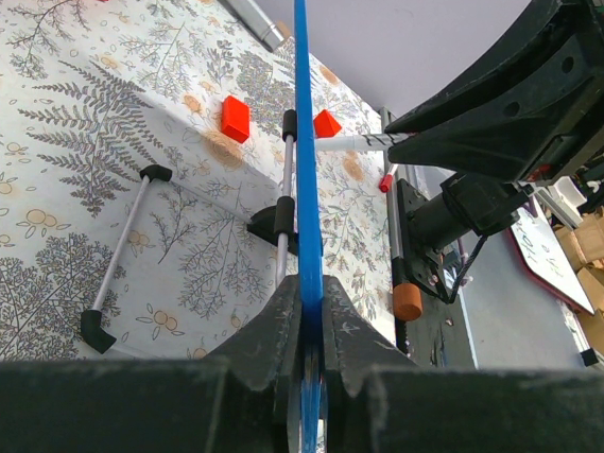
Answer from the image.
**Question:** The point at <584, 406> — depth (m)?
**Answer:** 0.031

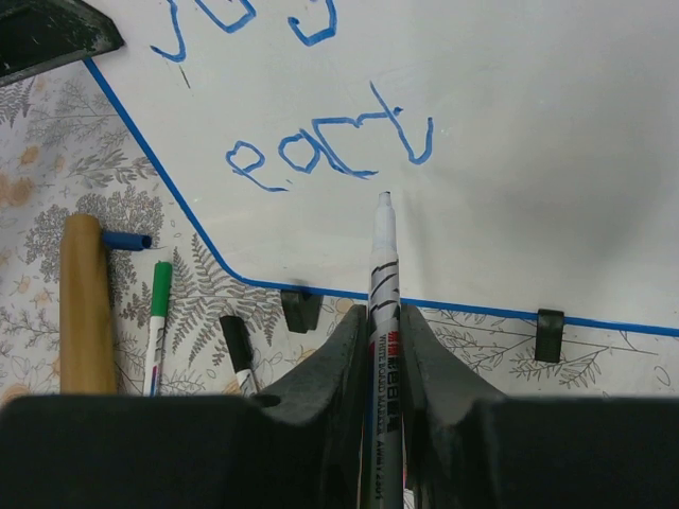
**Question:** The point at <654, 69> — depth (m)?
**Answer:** 0.136

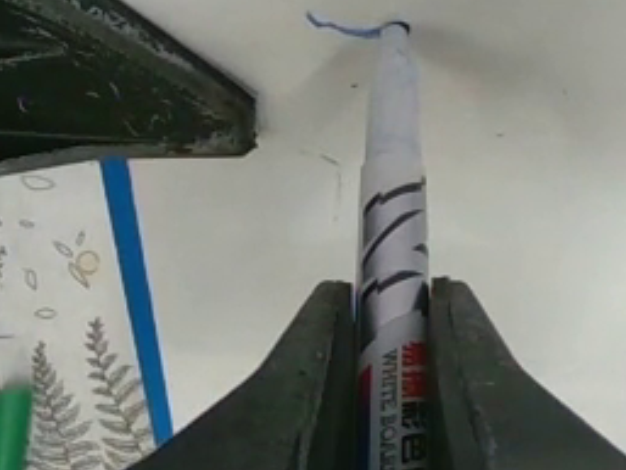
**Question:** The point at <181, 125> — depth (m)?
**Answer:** 0.191

